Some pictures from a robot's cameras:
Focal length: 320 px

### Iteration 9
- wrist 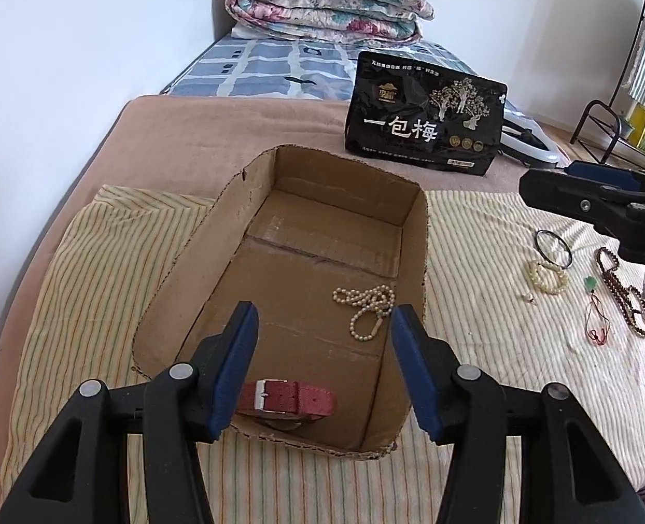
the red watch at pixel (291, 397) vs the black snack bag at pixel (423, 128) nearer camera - the red watch
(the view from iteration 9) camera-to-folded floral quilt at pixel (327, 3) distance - 0.832 m

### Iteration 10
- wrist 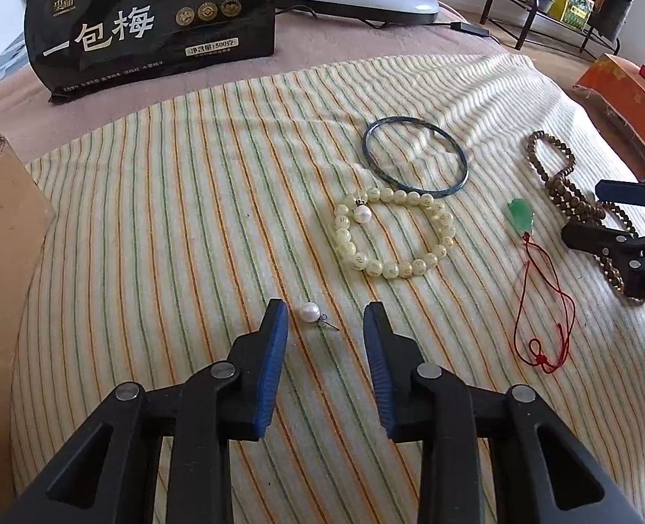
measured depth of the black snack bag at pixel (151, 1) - 0.168 m
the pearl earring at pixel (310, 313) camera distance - 0.133 m

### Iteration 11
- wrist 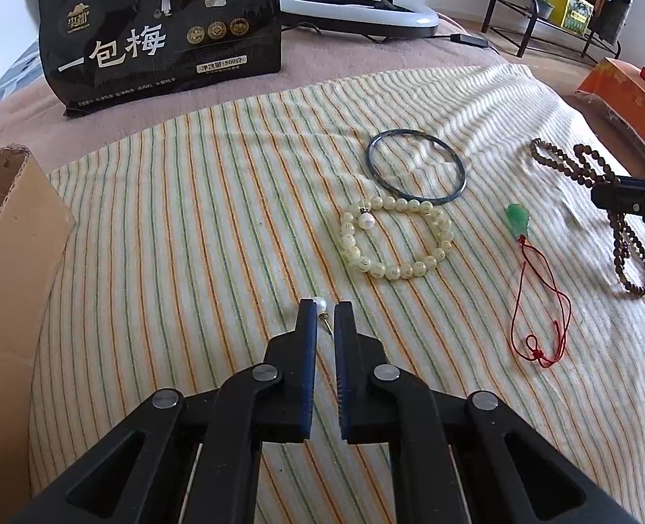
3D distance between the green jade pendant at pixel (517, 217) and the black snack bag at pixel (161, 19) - 0.326 m
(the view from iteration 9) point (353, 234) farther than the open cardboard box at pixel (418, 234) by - 0.046 m
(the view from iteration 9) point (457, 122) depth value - 0.409 m
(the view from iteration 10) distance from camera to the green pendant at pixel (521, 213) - 0.173 m
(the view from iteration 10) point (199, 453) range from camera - 0.052 m
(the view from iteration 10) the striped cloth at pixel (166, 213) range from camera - 0.152 m
